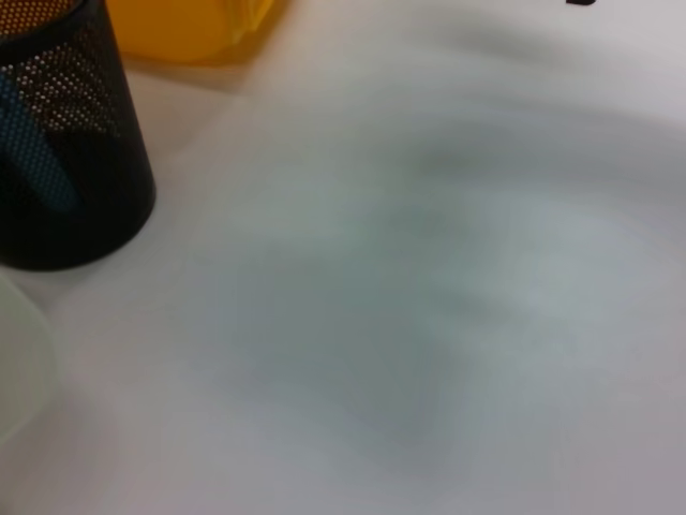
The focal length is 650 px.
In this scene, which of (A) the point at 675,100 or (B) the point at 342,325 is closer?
(B) the point at 342,325

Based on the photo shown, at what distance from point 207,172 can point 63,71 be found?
10.2 centimetres

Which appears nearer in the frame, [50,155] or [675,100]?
[50,155]

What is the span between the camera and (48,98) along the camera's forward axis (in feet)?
0.71

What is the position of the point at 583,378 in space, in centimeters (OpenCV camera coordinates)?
(9.3, 4.4, 24.7)

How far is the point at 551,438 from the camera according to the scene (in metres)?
0.23

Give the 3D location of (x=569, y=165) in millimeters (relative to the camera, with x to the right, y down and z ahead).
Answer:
(114, -46, 319)

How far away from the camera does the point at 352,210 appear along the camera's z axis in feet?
0.97

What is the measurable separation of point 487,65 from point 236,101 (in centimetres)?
14.2

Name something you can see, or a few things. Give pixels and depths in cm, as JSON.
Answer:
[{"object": "pen holder", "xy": [59, 161], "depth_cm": 23.5}, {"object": "yellow bin", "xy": [183, 26], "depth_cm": 32.8}]

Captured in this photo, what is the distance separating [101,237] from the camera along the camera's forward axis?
0.27m

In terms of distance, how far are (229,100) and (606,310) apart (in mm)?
210

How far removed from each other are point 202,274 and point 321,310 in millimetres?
53

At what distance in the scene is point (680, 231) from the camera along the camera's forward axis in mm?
295

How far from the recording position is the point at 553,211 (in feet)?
0.98

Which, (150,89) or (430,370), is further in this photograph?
(150,89)

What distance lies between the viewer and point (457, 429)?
0.763ft

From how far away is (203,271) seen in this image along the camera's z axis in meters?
0.27
